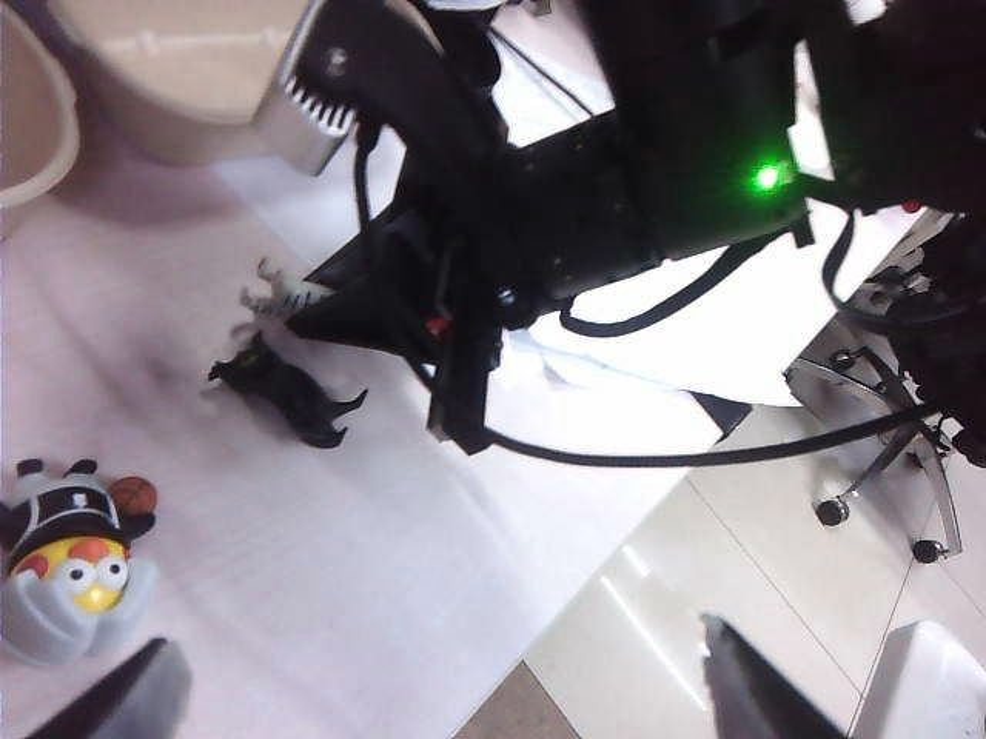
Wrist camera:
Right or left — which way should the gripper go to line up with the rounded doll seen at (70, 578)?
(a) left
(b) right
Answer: a
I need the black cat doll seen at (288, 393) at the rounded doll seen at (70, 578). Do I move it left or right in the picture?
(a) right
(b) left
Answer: b
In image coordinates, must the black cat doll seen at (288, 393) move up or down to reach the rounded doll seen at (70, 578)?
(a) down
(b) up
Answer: a
